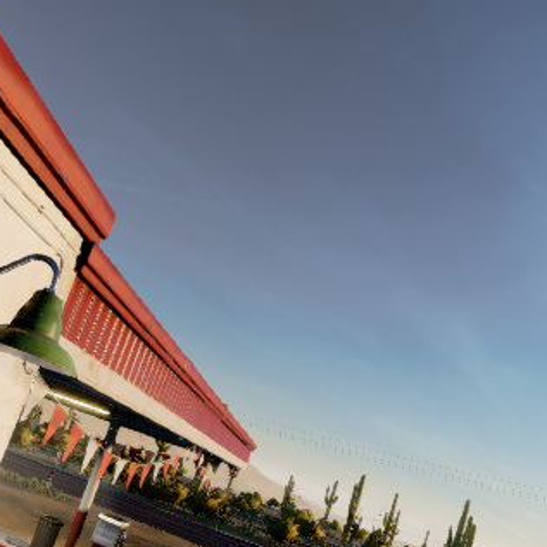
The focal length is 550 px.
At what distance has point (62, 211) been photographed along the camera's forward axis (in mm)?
3037

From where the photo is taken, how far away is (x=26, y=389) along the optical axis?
3059 millimetres

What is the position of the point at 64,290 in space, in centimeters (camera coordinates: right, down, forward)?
(-131, 11, 328)

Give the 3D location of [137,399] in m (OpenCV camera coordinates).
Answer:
(-1.32, 1.21, 5.04)

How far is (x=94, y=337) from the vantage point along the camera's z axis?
3872 mm

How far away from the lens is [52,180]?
9.27 ft

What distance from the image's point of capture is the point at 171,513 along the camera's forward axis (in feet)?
101

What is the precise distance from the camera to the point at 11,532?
13.3 m

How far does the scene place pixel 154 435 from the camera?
15.8 meters

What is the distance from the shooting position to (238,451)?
13.2 metres

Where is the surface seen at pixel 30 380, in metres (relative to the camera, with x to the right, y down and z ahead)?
(-1.48, 0.64, 3.08)

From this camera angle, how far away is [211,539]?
2521 centimetres
